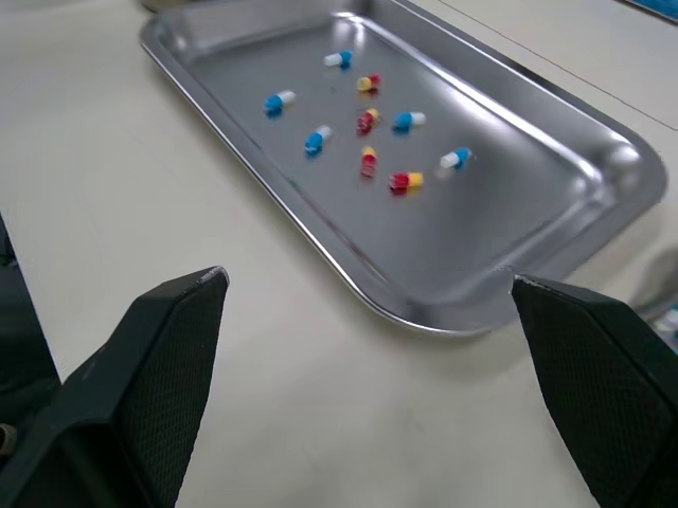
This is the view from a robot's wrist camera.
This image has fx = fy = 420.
Input: Work out how far the spot at x=494, y=393 is from the camera's viewpoint. Give it in centimeters.
Output: approximately 16.4 cm
Input: What's the distance from my viewpoint to the spot at x=572, y=364 (centimeters)?
Output: approximately 7.8 cm
Input: Assess if the spot at x=353, y=455 is at a larger distance from the camera than the spot at x=260, y=214.
Output: no
Input: Camera distance of the spot at x=321, y=260 (centimeters)?
Output: approximately 20.1 cm
Input: Let me check the distance from the spot at x=162, y=436 to the spot at x=321, y=260. Give it in centimeters.
Output: approximately 14.0 cm
Input: Of the two, the spot at x=162, y=436 and the spot at x=359, y=290, which is closest to the camera?
Output: the spot at x=162, y=436
Input: Between the spot at x=359, y=290 and the spot at x=260, y=214, how far is it (centimeters)?
Output: approximately 8.1 cm
